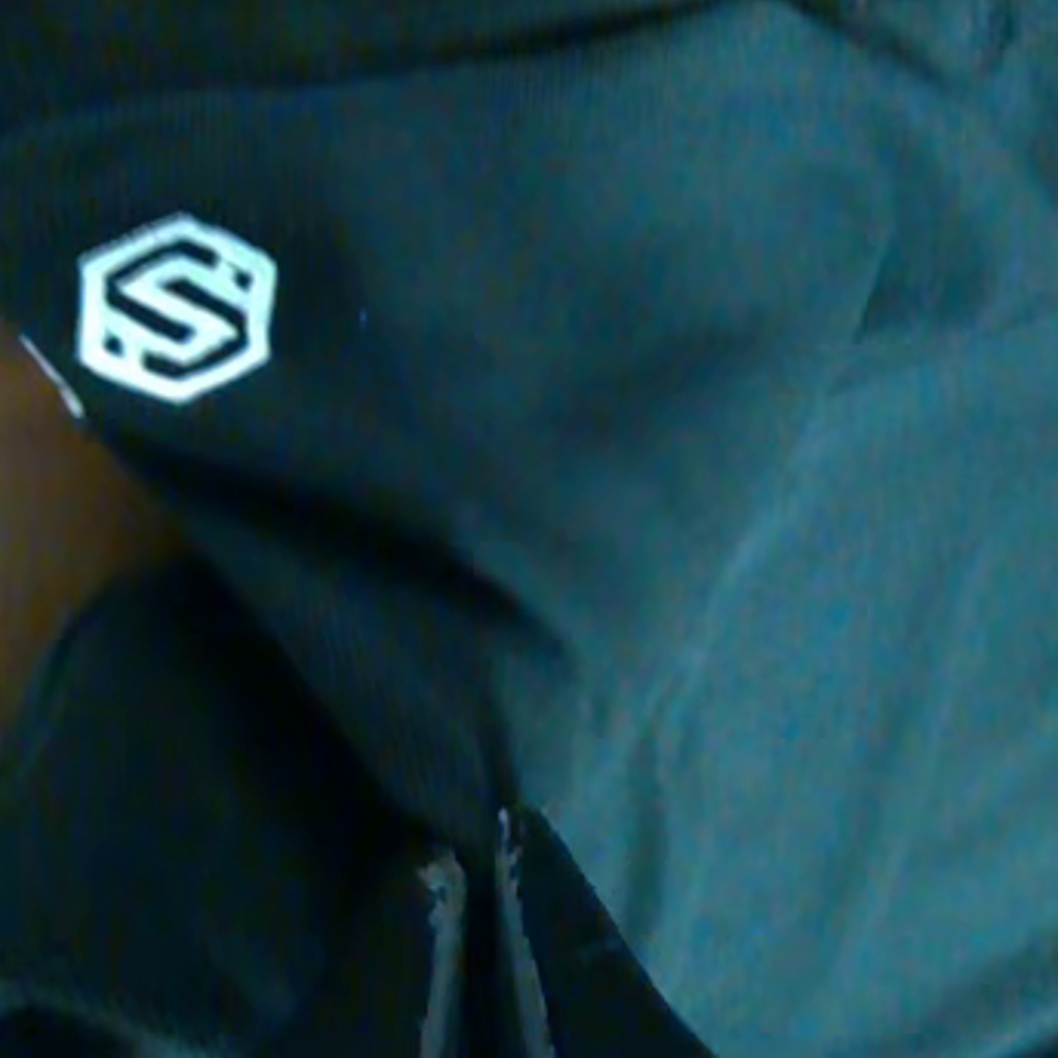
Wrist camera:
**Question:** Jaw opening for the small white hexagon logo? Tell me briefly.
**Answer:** Something like 2.2 centimeters.

